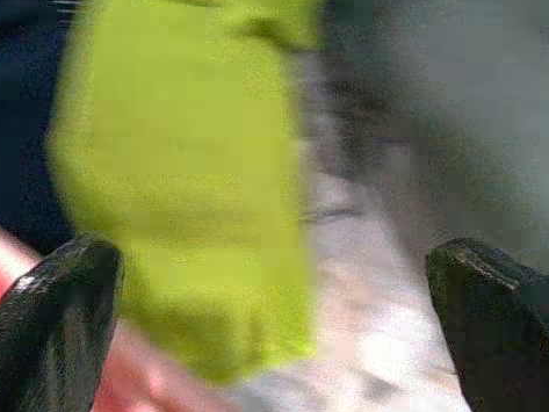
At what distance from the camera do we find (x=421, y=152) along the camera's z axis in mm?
822

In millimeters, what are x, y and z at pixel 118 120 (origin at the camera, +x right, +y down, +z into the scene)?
(-121, -66, 355)

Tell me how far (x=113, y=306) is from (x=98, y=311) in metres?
0.011

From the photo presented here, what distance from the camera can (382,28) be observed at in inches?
34.76

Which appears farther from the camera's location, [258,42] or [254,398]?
[254,398]

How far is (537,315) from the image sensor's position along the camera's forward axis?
71 mm

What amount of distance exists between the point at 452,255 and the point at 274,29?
0.421 meters

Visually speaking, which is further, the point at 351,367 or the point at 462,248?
the point at 351,367

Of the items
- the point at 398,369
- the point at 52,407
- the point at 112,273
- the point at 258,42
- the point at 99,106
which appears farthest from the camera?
the point at 398,369

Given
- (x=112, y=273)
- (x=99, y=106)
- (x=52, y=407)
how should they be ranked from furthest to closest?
(x=99, y=106) > (x=112, y=273) > (x=52, y=407)

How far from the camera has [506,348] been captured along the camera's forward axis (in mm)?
77

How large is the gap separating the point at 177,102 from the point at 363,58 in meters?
0.610

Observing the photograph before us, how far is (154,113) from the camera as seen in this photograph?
38.1 cm

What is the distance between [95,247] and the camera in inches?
3.50

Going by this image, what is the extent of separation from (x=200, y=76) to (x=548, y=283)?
378mm

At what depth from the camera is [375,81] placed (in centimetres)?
89.9

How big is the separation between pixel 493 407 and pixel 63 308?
7.4cm

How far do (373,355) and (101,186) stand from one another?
63.9cm

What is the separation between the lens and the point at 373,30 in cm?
88.5

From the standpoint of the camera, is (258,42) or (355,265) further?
(355,265)

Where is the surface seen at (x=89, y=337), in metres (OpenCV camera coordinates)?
(-0.032, 0.023, 0.078)

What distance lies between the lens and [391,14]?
87.1 cm

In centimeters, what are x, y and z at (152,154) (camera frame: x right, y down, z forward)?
(-10.2, -4.2, 38.3)
